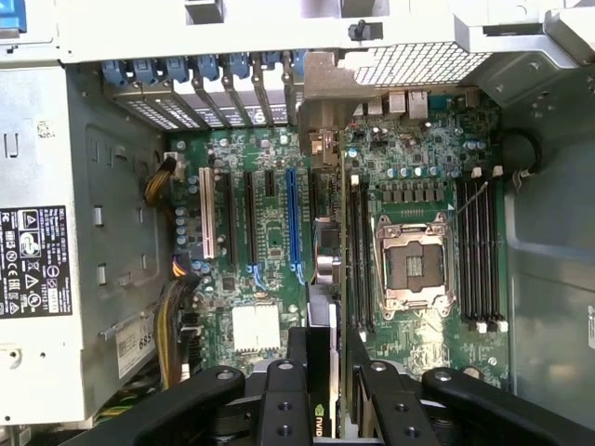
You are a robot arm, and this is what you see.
Q: Tell me the distance from the viewpoint to the surface at <174, 324>. (in mm)
A: around 280 mm
Q: Tell me the distance from the viewpoint to the open metal socket located at <408, 266>. (in mm)
A: around 355 mm
Q: Tell me the distance from the viewpoint to the surface at <22, 257>. (in mm)
A: around 213 mm
Q: Tell me the distance from the viewpoint to the surface at <213, 361>. (in mm)
A: around 361 mm
Q: Tell me the distance from the viewpoint to the surface at <204, 245>. (in mm)
A: around 340 mm
